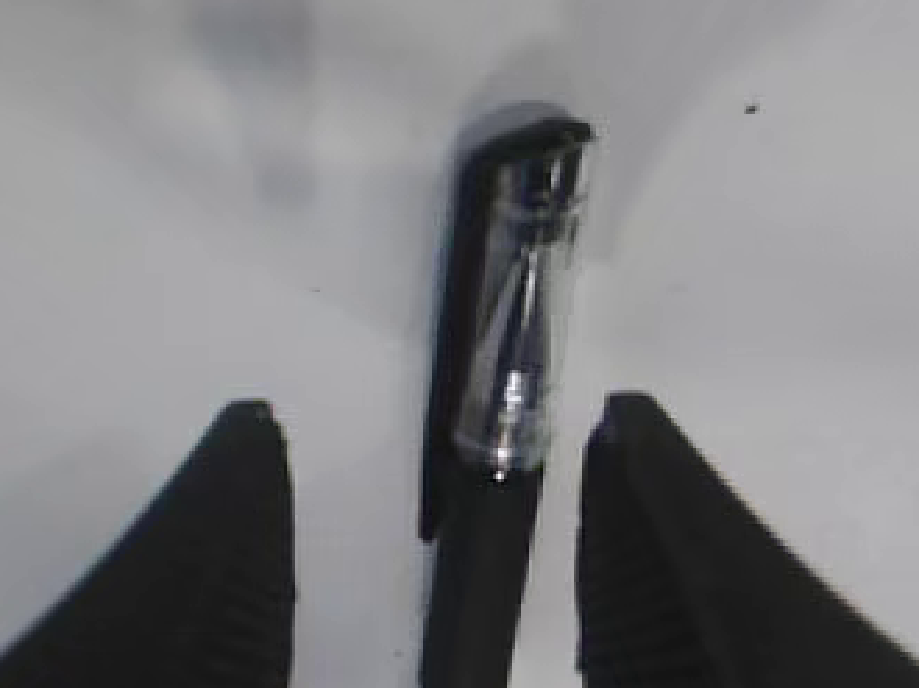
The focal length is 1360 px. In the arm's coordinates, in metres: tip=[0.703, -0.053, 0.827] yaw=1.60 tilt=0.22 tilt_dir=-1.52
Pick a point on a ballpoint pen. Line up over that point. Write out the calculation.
Ballpoint pen: at (522, 188)
Spot straight below the gripper: (466, 312)
Error right in the picture ≈ 0.005 m
Error up in the picture ≈ 0.014 m
Picture right, in the arm's axes = (cos(yaw), sin(yaw)) = (cos(1.60), sin(1.60)) = (-0.029, 1.000)
Picture up, in the arm's axes = (-sin(yaw), cos(yaw)) = (-1.000, -0.029)
Move = error right × picture right + error up × picture up = 0.005 × (-0.029, 1.000) + 0.014 × (-1.000, -0.029) = (-0.014, 0.005) m
Goal = tip + move = (0.703, -0.053) + (-0.014, 0.005) = (0.689, -0.048) m
Distance to move = √((-0.014)² + 0.005²) = 0.015 m
Lined up to begin with (within 0.02 m)? 0.015 < 0.02, so yes
